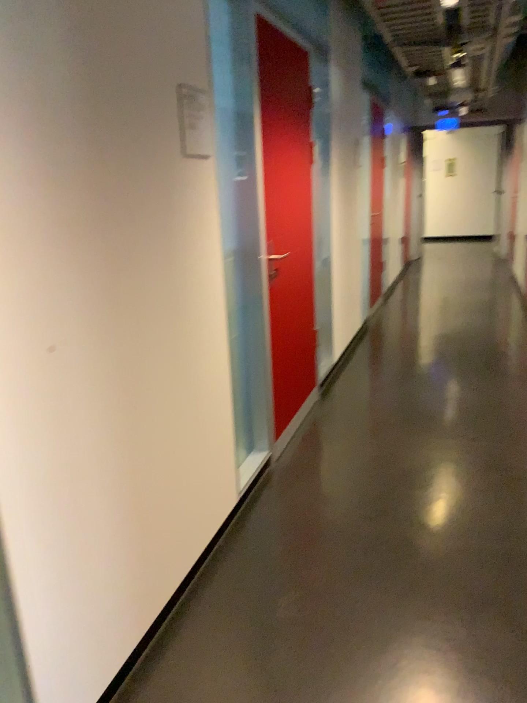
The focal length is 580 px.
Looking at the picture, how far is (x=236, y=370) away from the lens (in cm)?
257

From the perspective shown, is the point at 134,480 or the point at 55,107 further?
the point at 134,480

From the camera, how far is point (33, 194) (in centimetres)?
123

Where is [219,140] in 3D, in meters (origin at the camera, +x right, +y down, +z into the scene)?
(-0.16, -0.75, 2.15)

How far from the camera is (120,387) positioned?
1589mm

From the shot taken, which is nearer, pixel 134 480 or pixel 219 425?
pixel 134 480

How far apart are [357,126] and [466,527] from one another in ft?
10.3

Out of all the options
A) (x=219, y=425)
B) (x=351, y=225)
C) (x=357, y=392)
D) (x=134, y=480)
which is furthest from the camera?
(x=351, y=225)

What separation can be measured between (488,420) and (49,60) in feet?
9.83

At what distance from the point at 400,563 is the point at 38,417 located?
4.90 feet

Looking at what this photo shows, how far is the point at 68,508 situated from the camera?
140 centimetres

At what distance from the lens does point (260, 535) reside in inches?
93.9

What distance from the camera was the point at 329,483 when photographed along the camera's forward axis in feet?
9.13

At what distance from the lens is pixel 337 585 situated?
6.80 ft

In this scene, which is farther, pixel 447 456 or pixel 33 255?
pixel 447 456

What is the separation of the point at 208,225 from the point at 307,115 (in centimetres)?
145

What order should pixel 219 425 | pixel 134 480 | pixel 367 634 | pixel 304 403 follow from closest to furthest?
pixel 134 480, pixel 367 634, pixel 219 425, pixel 304 403

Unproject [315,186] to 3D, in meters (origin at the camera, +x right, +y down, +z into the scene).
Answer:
(0.33, -0.97, 3.61)

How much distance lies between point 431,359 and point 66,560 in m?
3.71

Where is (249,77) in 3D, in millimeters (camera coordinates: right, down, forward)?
(-53, -1123, 2459)

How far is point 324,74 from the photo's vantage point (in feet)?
11.1

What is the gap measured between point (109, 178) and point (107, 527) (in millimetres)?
913

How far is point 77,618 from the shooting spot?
1.45 metres
